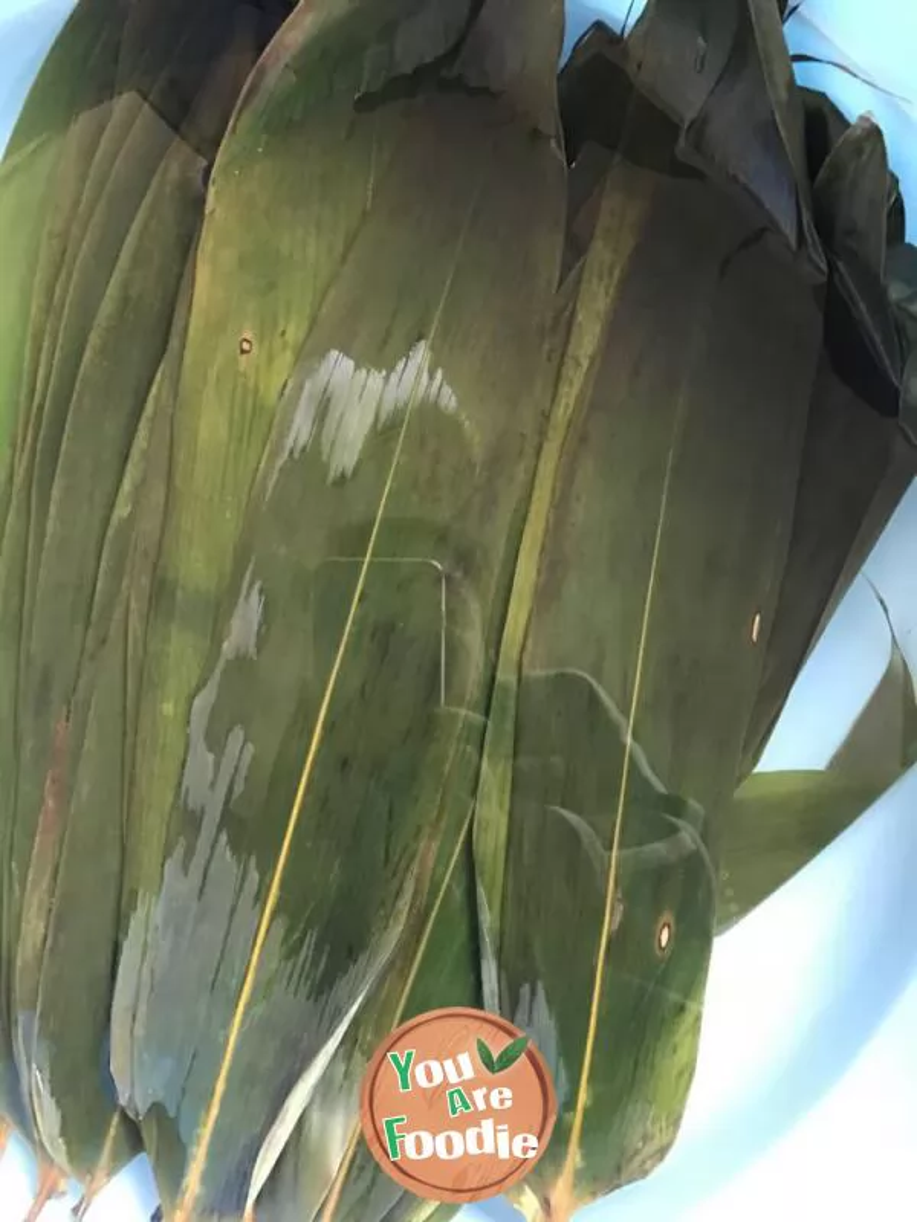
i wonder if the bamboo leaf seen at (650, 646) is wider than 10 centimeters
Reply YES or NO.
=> NO
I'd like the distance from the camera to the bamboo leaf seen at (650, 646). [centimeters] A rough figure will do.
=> 47 centimeters
